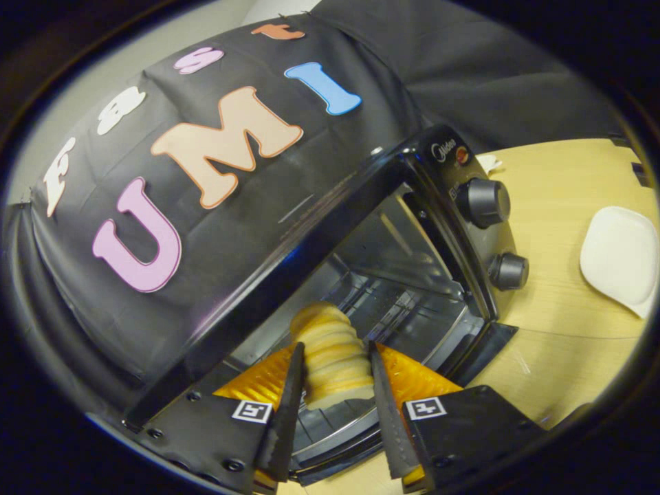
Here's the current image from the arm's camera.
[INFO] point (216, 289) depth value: 549mm
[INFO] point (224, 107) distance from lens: 488mm
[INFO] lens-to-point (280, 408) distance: 62mm
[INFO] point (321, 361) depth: 109mm
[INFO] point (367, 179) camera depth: 103mm
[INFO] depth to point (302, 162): 593mm
